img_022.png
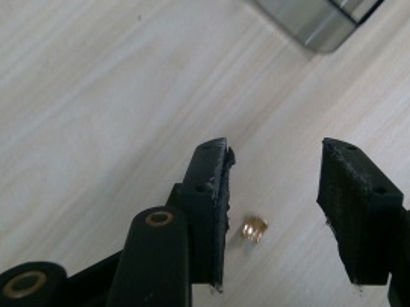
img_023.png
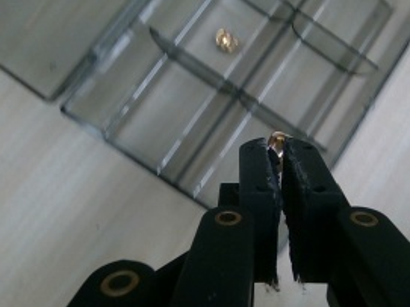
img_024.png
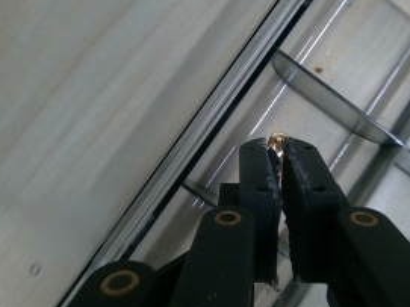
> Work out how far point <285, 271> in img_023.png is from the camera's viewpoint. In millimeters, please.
196 millimeters
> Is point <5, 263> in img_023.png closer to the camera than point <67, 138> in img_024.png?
no
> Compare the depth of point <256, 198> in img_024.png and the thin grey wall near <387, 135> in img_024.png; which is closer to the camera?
point <256, 198> in img_024.png
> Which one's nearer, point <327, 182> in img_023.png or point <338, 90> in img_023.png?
point <327, 182> in img_023.png
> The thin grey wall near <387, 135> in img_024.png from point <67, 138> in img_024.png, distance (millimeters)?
133 millimeters
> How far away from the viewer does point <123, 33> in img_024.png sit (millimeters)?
146 millimeters
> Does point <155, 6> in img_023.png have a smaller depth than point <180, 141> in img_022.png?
no
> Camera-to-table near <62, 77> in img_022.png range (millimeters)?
167 millimeters
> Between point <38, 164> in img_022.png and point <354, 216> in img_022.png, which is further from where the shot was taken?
point <38, 164> in img_022.png
